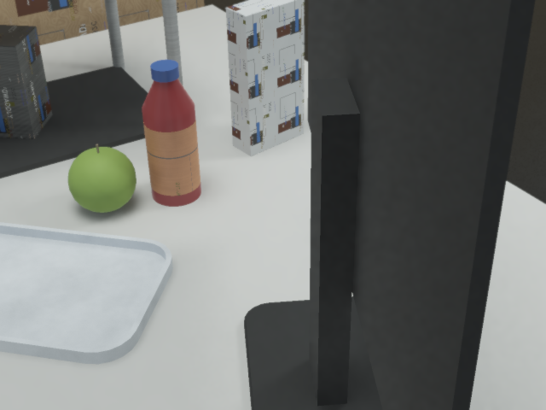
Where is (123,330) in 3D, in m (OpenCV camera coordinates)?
(-0.141, 0.117, 0.789)

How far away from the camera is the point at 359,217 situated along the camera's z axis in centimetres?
58.6

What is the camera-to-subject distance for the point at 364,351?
75.0cm

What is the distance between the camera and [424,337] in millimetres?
416

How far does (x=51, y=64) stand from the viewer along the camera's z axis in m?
1.303

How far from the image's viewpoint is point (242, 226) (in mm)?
931

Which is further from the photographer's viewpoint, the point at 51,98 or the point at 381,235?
the point at 51,98

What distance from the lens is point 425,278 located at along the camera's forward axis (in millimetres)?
406

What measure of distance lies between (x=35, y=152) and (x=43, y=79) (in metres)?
0.109

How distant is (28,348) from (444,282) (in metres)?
0.501

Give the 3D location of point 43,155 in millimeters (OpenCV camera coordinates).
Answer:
(-288, -61, 1053)

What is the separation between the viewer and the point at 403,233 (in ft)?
1.474

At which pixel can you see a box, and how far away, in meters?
[265, 73], 1.012 meters

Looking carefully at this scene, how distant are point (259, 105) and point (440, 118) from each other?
26.76 inches

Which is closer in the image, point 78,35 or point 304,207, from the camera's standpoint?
point 304,207

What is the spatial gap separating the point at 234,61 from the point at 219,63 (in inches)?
11.56

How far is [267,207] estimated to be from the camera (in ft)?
3.158

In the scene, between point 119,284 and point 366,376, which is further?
point 119,284
